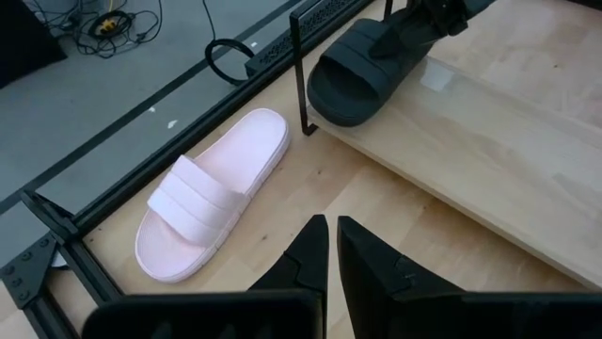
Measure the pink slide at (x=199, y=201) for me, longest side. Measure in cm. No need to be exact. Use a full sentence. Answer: Taking its longest dimension, the pink slide at (x=199, y=201) measures about 25 centimeters.
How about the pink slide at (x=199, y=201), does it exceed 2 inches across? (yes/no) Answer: Yes.
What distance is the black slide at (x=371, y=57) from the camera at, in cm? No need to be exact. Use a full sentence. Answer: The range from the camera to the black slide at (x=371, y=57) is 34 centimeters.
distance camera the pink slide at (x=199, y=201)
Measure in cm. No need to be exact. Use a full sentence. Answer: In this image, the depth of the pink slide at (x=199, y=201) is roughly 33 centimeters.
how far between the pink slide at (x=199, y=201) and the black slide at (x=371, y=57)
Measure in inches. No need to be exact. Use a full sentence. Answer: As the crow flies, the pink slide at (x=199, y=201) to the black slide at (x=371, y=57) is 10 inches.
